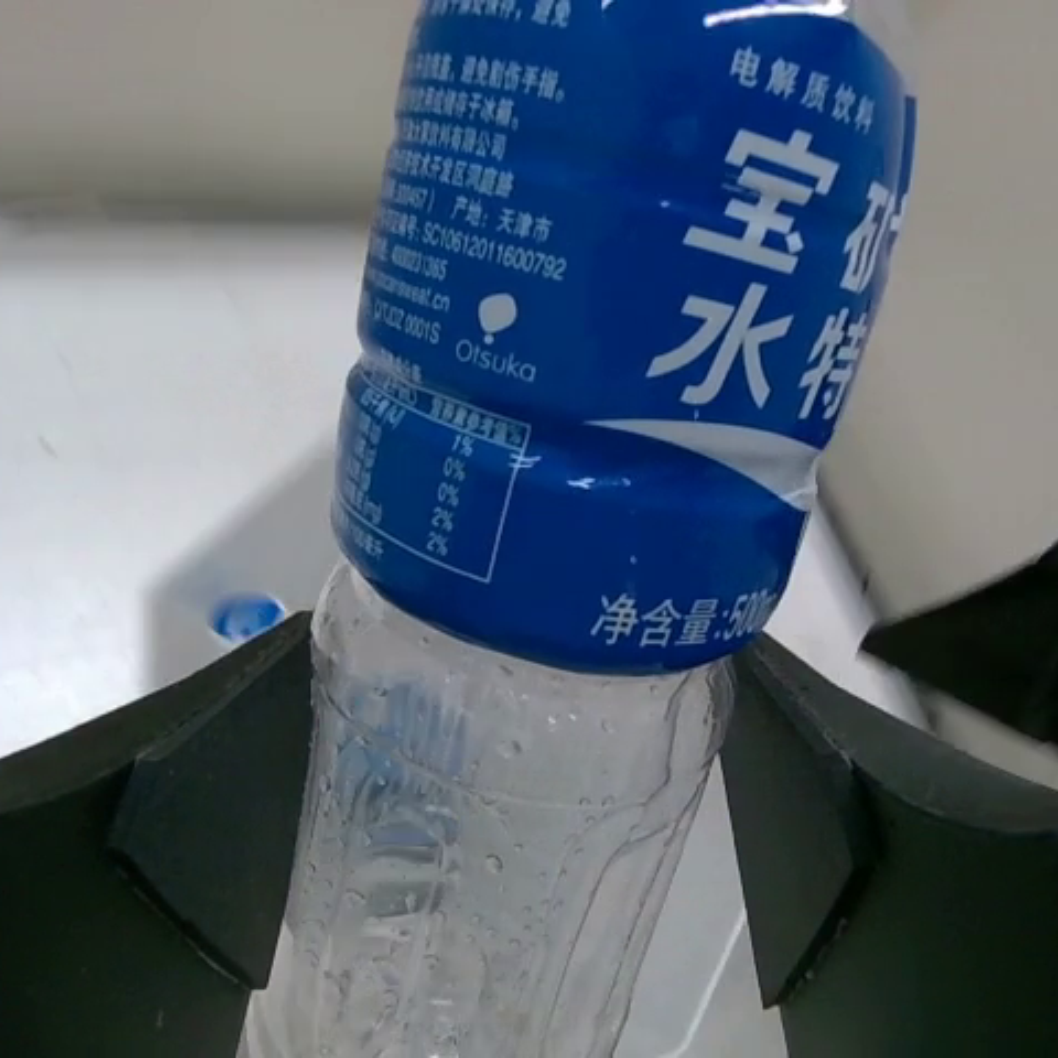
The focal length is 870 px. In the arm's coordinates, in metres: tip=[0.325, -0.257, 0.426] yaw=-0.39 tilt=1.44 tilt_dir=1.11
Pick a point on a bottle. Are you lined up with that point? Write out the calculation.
Bottle: at (567, 532)
Spot straight below the gripper: (518, 634)
Gap right in the image: about -0.020 m (measured parallel to the ground, though from here the point appears right of the landing spot)
Gap up in the image: about -0.014 m (measured parallel to the ground, though from here the point appears above the landing spot)
Image right, in the arm's axes = (cos(yaw), sin(yaw)) = (cos(-0.39), sin(-0.39)) = (0.925, -0.380)
Image up, in the arm's axes = (-sin(yaw), cos(yaw)) = (0.380, 0.925)
Move = gap right * image right + gap up * image up = -0.020 * (0.925, -0.380) + (-0.014) * (0.380, 0.925) = (-0.024, -0.005) m
Goal = tip + move = (0.325, -0.257) + (-0.024, -0.005) = (0.301, -0.262) m
Distance to move = sqrt((-0.024)^2 + (-0.005)^2) = 0.025 m
Lined up (within 0.02 m)? 0.025 >= 0.02, so no
